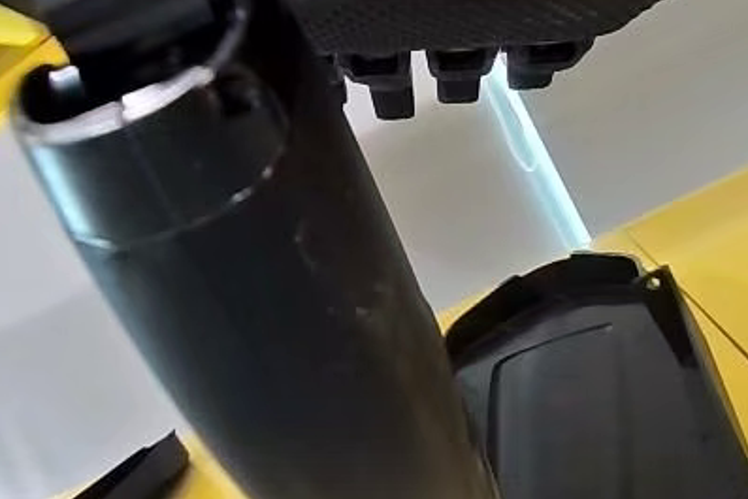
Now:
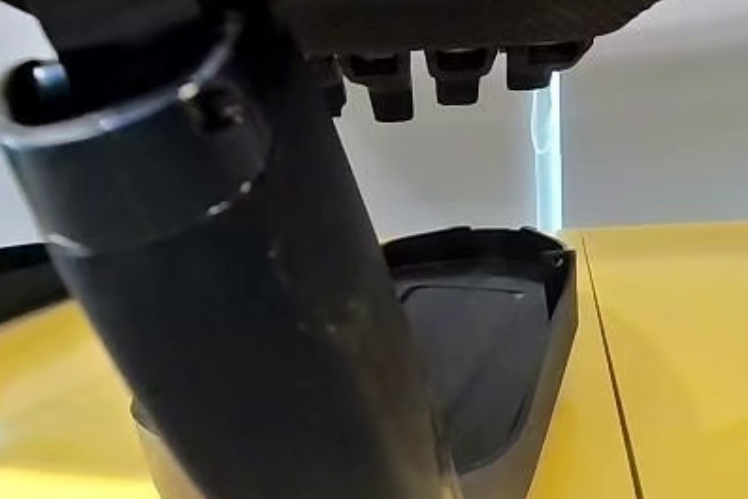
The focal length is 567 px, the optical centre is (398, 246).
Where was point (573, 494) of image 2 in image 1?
out of view
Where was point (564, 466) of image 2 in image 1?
out of view
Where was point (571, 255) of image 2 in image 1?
[658, 268]
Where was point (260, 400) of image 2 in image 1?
on the gripper
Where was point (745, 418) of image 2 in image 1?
out of view
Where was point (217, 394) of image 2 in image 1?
on the gripper
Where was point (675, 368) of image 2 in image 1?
out of view
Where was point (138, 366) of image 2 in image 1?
on the gripper
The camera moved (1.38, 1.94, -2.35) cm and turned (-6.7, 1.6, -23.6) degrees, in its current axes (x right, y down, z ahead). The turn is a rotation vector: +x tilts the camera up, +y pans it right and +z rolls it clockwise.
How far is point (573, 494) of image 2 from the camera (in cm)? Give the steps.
In image 1: out of view, so can't triangulate
Estimated depth ≈ 18.5 cm
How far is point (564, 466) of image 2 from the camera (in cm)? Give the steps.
In image 1: out of view, so can't triangulate
Estimated depth ≈ 19.9 cm
